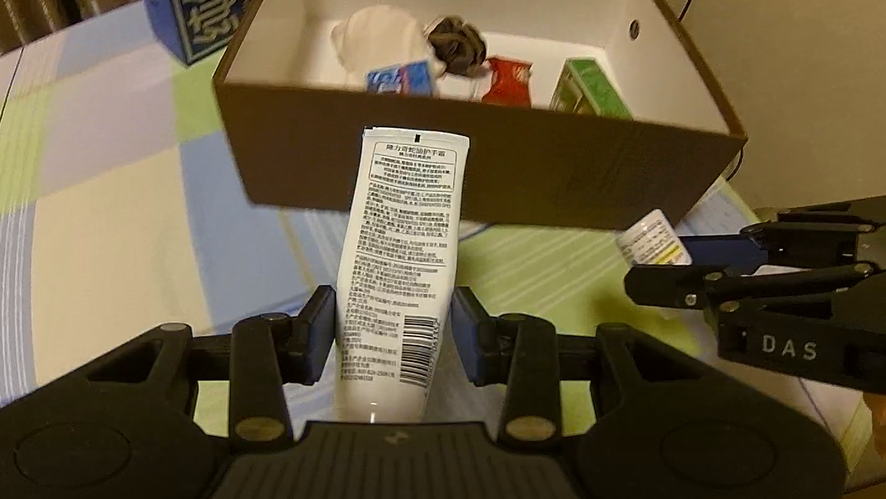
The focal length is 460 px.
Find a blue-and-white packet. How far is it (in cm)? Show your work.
Pixel: (400, 78)
Edge pixels: (366, 78), (433, 78)
Size in pixels = 433 - 366 = 67 px
True size ≈ 5.2 cm
Distance from the camera = focal length · true size / size in pixels = 460 · 5.2 / 67 = 35.7 cm
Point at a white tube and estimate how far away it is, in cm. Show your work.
Pixel: (400, 261)
Edge pixels: (338, 270), (454, 282)
Size in pixels = √((454 - 338)² + (282 - 270)²) = 117 px
True size ≈ 4.0 cm
Distance from the camera = focal length · true size / size in pixels = 460 · 4.0 / 117 = 15.7 cm
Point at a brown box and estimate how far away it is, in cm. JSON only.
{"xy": [487, 157], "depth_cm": 27.2}
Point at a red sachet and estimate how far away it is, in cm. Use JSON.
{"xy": [508, 81], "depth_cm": 40.2}
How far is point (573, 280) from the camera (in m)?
0.308
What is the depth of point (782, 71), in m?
0.588
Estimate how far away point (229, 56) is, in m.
0.256
